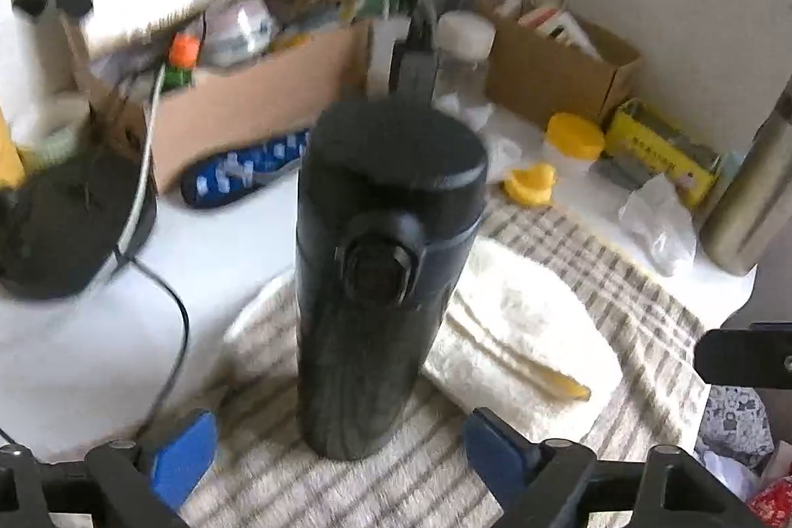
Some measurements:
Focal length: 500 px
With 12 o'clock as straight ahead, which is closer to the direction of the pale fluffy cloth @ (520,347) for a viewer in front of the camera looking back at it: 9 o'clock or 3 o'clock? 9 o'clock
For a person standing where the camera is and facing the same way, which hand, right or left, is nearer to the pale fluffy cloth @ (520,347)? right
